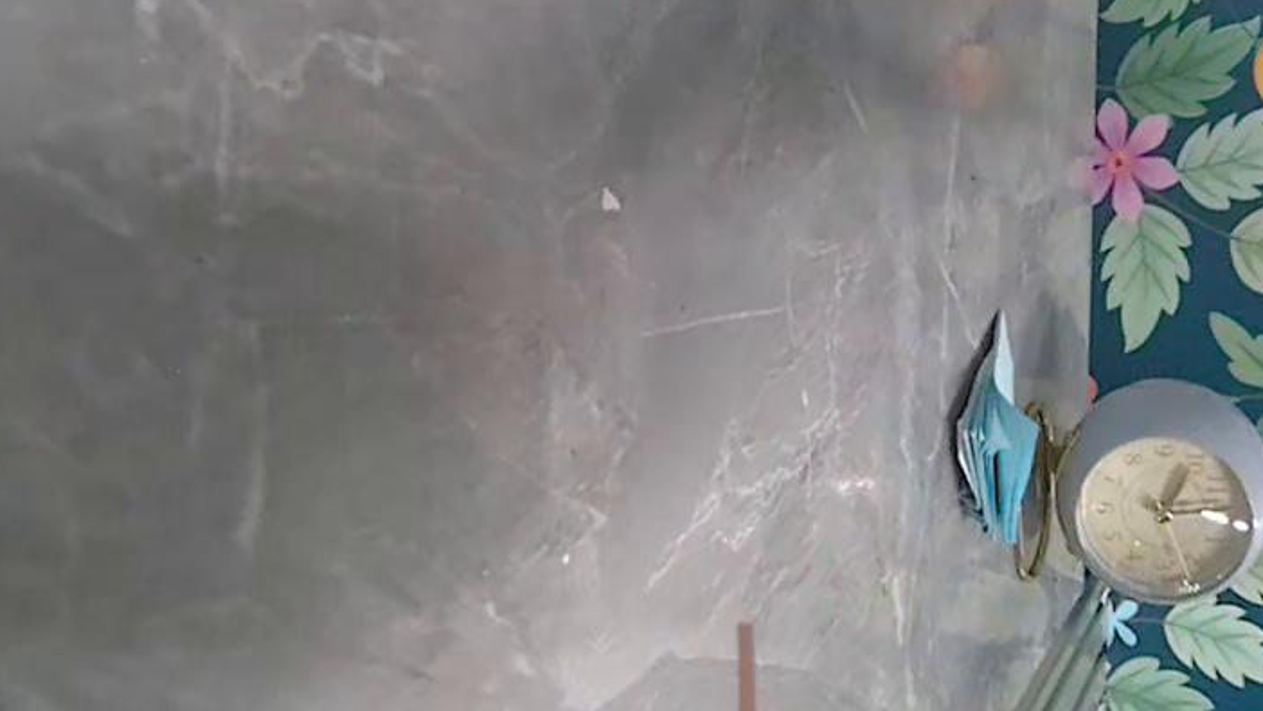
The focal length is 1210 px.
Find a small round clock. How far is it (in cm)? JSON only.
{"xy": [1159, 468], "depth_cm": 49.7}
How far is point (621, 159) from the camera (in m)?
0.220
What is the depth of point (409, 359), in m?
0.174
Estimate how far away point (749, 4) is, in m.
0.263
